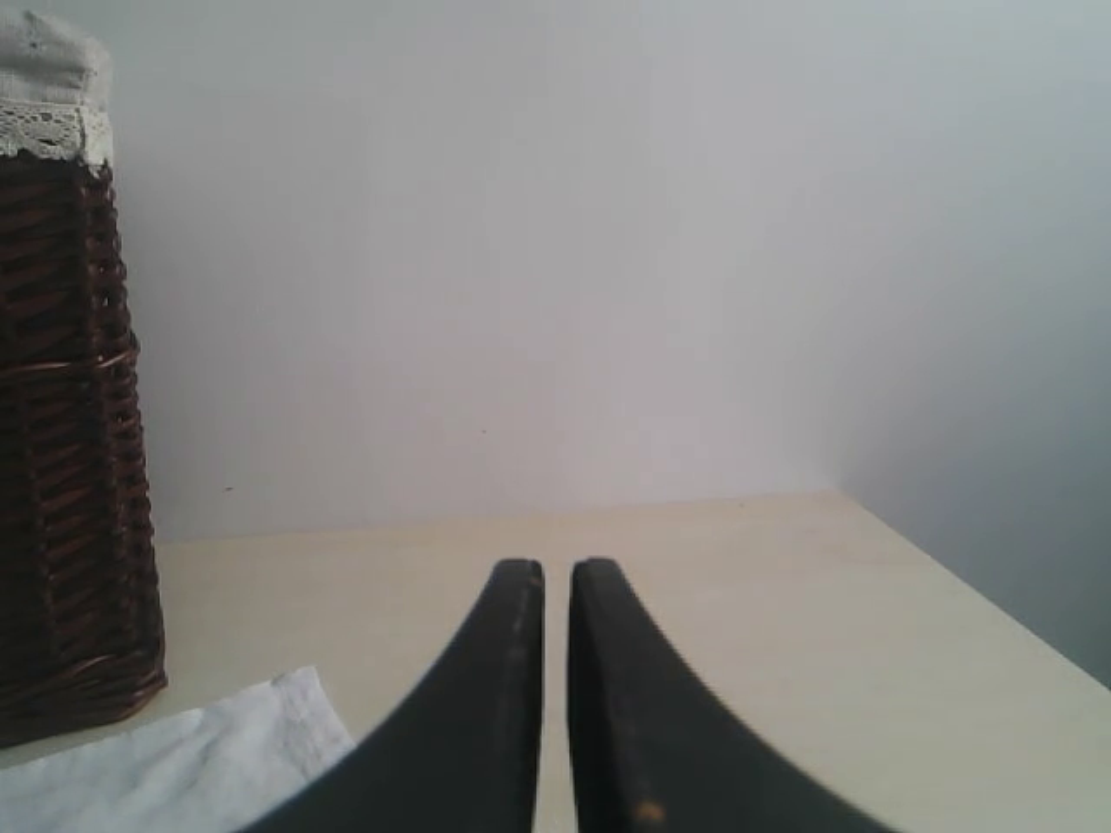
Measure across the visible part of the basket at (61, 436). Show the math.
True size ~ 37.6 cm
Opposite edges: (83, 33), (83, 728)
Size in the image = 728 - 33 = 695 px
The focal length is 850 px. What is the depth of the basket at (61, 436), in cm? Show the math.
Distance from the camera = focal length * true size / size in the image = 850 * 37.6 / 695 = 46.0 cm
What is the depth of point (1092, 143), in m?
0.756
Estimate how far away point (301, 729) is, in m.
0.497
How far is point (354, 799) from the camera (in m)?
0.064
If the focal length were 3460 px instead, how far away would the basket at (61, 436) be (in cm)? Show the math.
Distance from the camera = focal length * true size / size in the image = 3460 * 37.6 / 695 = 187.2 cm
